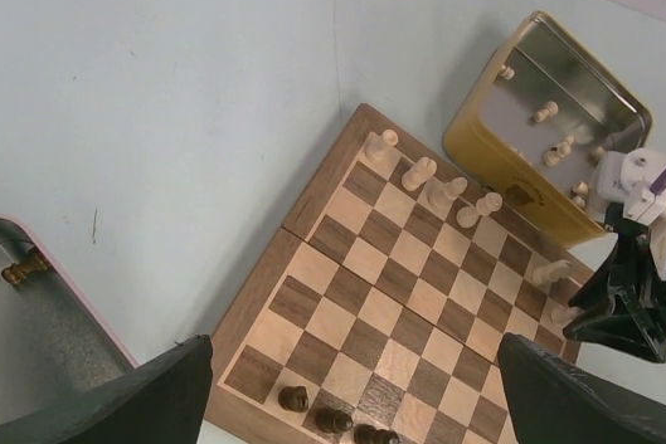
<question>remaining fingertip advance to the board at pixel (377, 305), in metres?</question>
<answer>About 0.144 metres along the axis.</answer>
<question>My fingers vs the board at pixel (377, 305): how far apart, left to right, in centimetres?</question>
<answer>That's 1.5 centimetres right.</answer>
